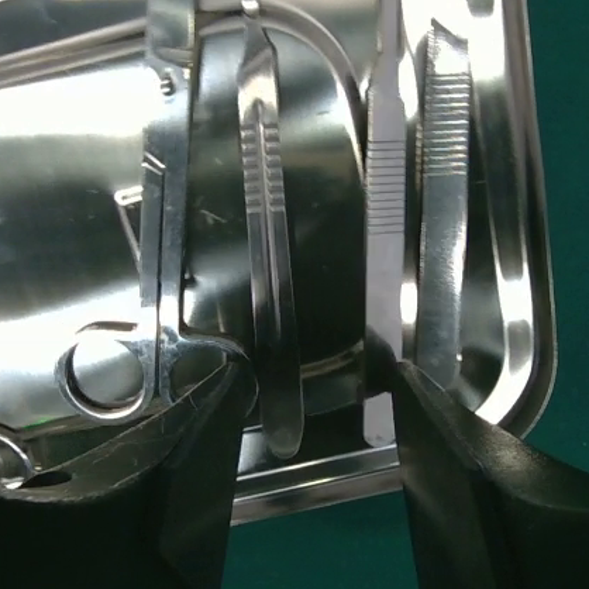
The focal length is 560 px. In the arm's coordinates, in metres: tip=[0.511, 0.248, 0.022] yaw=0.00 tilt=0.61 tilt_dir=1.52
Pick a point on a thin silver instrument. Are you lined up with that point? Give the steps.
Thin silver instrument: pixel (278, 364)
Where the gripper would land if it went straight down: (317, 372)
Offset right in the picture ~ -0.010 m
Offset up in the picture ~ 0.004 m
Picture right, in the arm's axes = (cos(yaw), sin(yaw)) = (cos(0.00), sin(0.00)) = (1.000, 0.000)
Picture up, in the arm's axes = (-sin(yaw), cos(yaw)) = (0.000, 1.000)
Move = offset right * picture right + offset up * picture up = -0.010 * (1.000, 0.000) + 0.004 * (0.000, 1.000) = (-0.010, 0.004) m
Goal = tip + move = (0.511, 0.248) + (-0.010, 0.004) = (0.501, 0.252) m
Distance to move = sqrt((-0.010)**2 + 0.004**2) = 0.011 m
Lined up (within 0.02 m)? 0.011 < 0.02, so yes
